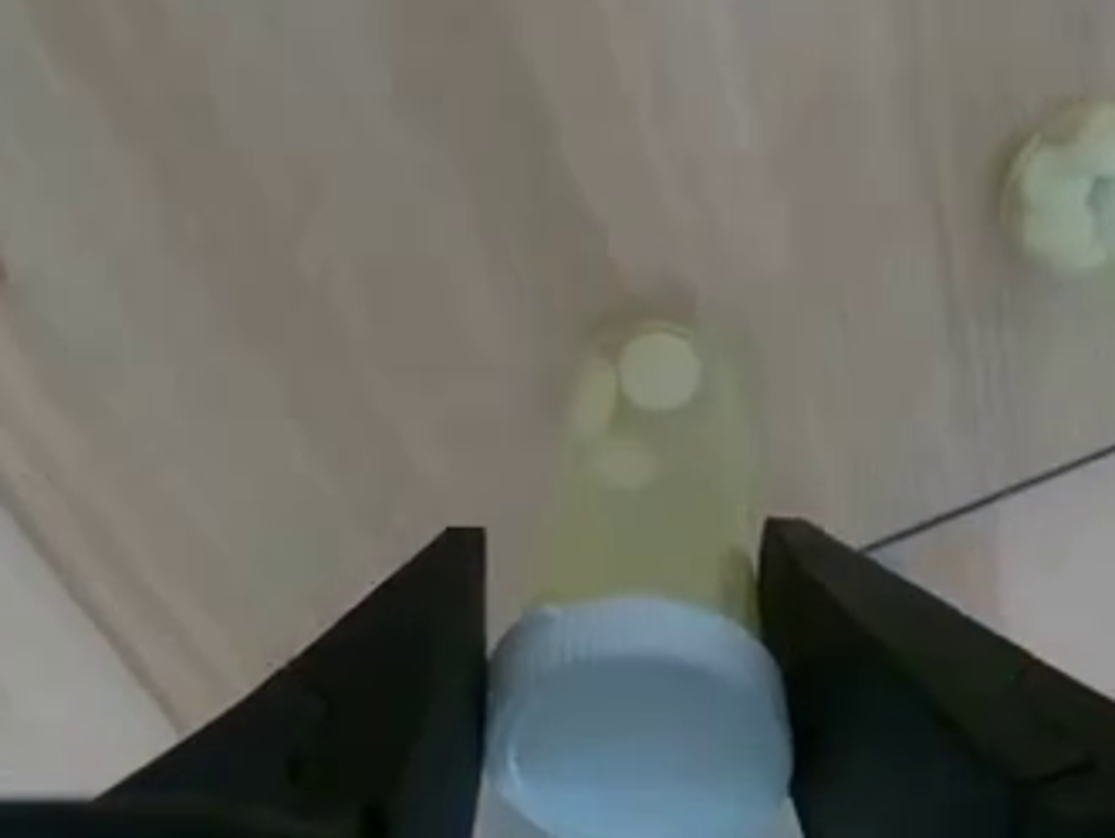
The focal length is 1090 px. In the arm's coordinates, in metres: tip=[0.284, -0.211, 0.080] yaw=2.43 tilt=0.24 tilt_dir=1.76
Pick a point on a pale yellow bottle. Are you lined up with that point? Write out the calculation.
Pale yellow bottle: pixel (640, 755)
Where the gripper would land: (618, 569)
Error right in the picture ~ -0.005 m, after correcting for the viewing angle (in raw pixels, the point is right of the landing spot)
Error up in the picture ~ 0.001 m
Picture right, in the arm's axes = (cos(yaw), sin(yaw)) = (cos(2.43), sin(2.43)) = (-0.757, 0.653)
Picture up, in the arm's axes = (-sin(yaw), cos(yaw)) = (-0.653, -0.757)
Move = error right * picture right + error up * picture up = -0.005 * (-0.757, 0.653) + 0.001 * (-0.653, -0.757) = (0.003, -0.004) m
New position = tip + move = (0.284, -0.211) + (0.003, -0.004) = (0.287, -0.215) m
Distance to move = sqrt(0.003**2 + (-0.004)**2) = 0.005 m
Lined up (within 0.02 m)? 0.005 < 0.02, so yes
